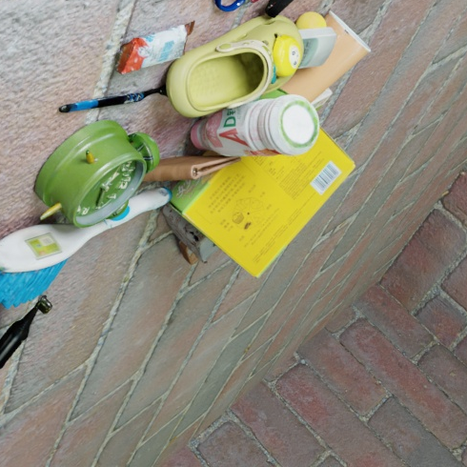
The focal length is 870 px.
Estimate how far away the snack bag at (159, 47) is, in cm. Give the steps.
Edge pixels: (117, 71), (194, 22)
Real size ≈ 9.2 cm
Size in the image = sqrt((194 - 117)^2 + (71 - 22)^2) = 91 px
Depth = focal length * real size / size in the image = 870 * 9.2 / 91 = 88.0 cm
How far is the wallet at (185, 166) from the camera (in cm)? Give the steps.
Edge pixels: (144, 181), (238, 159)
Real size ≈ 11.8 cm
Size in the image = sqrt((238 - 144)^2 + (181 - 159)^2) = 97 px
Depth = focal length * real size / size in the image = 870 * 11.8 / 97 = 105.8 cm
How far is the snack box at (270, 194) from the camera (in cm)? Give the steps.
Edge pixels: (172, 232), (354, 163)
Real size ≈ 26.1 cm
Size in the image = sqrt((354 - 172)^2 + (232 - 163)^2) = 195 px
Depth = focal length * real size / size in the image = 870 * 26.1 / 195 = 116.4 cm
